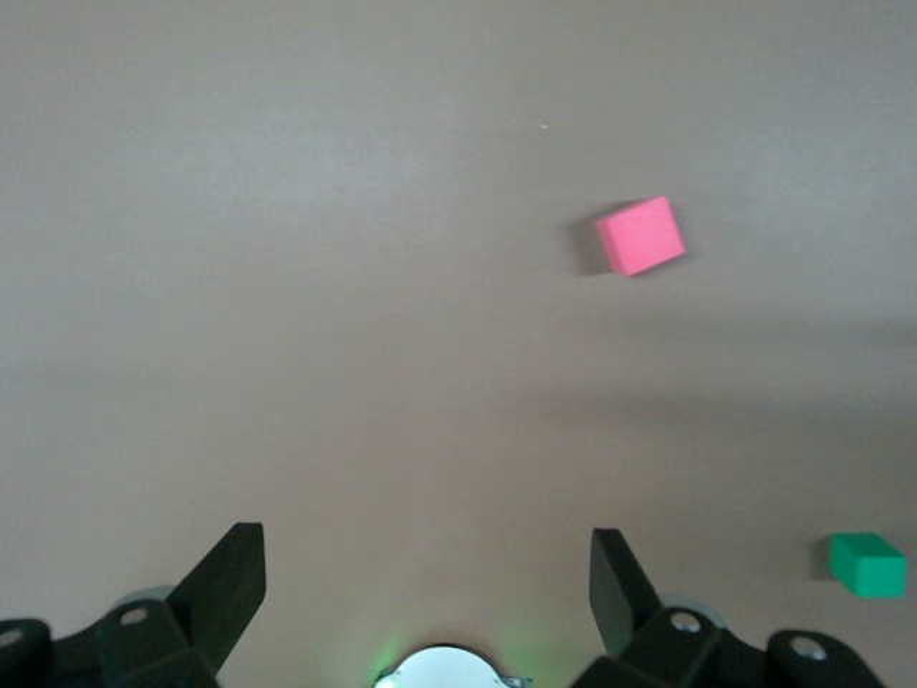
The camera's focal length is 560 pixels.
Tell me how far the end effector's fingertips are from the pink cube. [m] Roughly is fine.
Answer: It's 0.45m.
